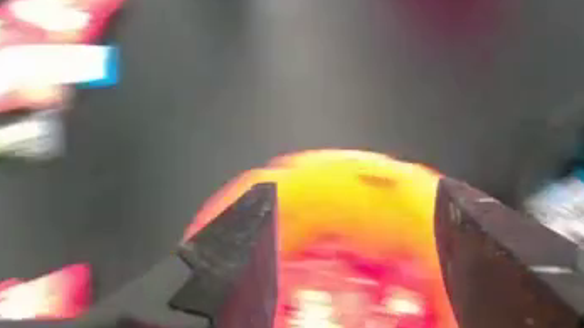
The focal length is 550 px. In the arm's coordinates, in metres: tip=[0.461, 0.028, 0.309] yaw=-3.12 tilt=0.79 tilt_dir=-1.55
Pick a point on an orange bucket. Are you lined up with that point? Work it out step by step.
Orange bucket: at (355, 195)
Where the gripper would land if lowered straight down: (318, 322)
Gap right in the picture ≈ 0.022 m
Gap up in the picture ≈ 0.071 m
Picture right, in the arm's axes = (cos(yaw), sin(yaw)) = (cos(-3.12), sin(-3.12)) = (-1.000, -0.022)
Picture up, in the arm's axes = (-sin(yaw), cos(yaw)) = (0.022, -1.000)
Move = gap right × picture right + gap up × picture up = 0.022 × (-1.000, -0.022) + 0.071 × (0.022, -1.000) = (-0.020, -0.071) m
New position = tip + move = (0.461, 0.028) + (-0.020, -0.071) = (0.441, -0.043) m
Length of the move = √((-0.020)² + (-0.071)²) = 0.074 m
Lined up (within 0.02 m)? 0.074 ≥ 0.02, so no
